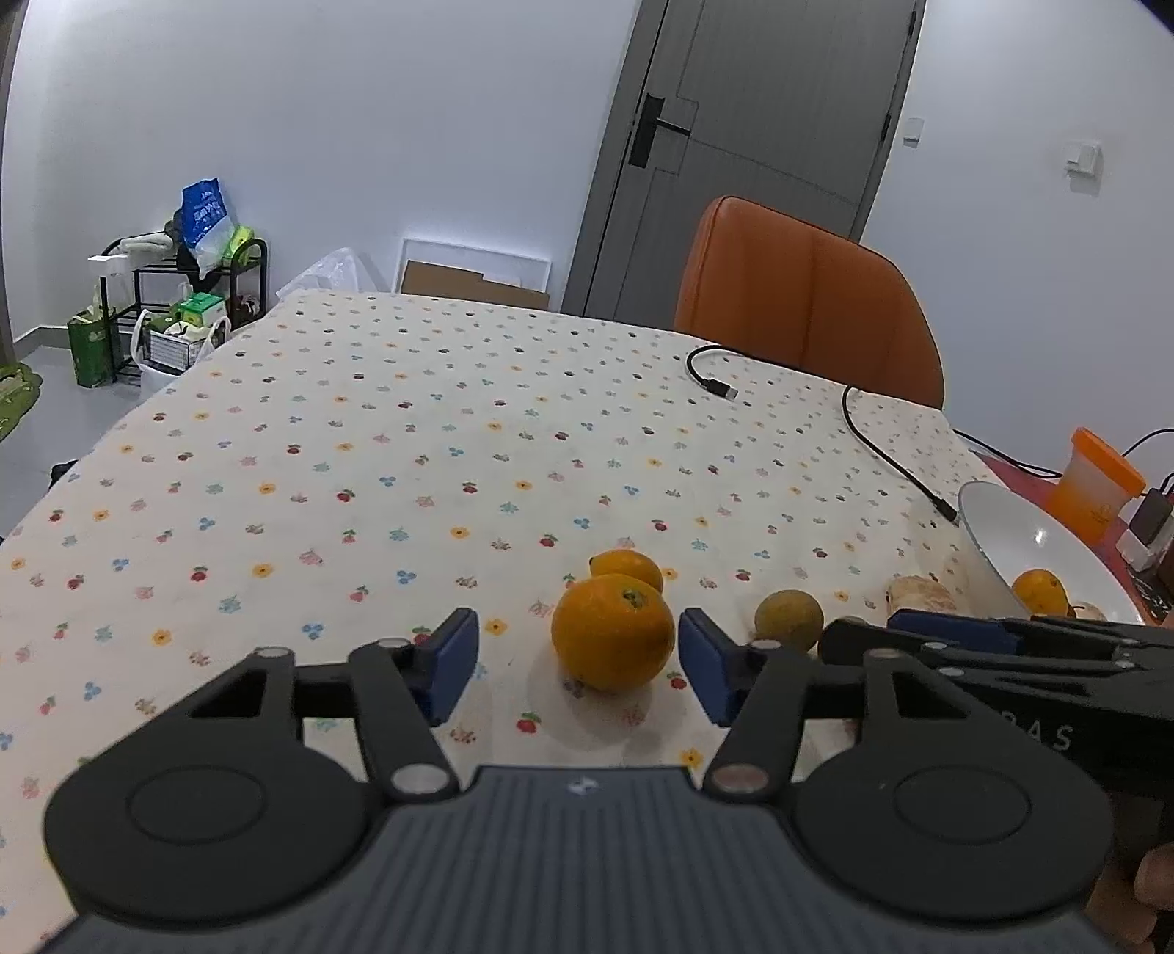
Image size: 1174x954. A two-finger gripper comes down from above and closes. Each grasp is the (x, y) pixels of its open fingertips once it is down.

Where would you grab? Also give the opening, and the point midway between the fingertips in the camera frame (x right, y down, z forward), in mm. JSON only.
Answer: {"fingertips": [[507, 628], [696, 673]], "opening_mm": 63, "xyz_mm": [7, 52, 169]}

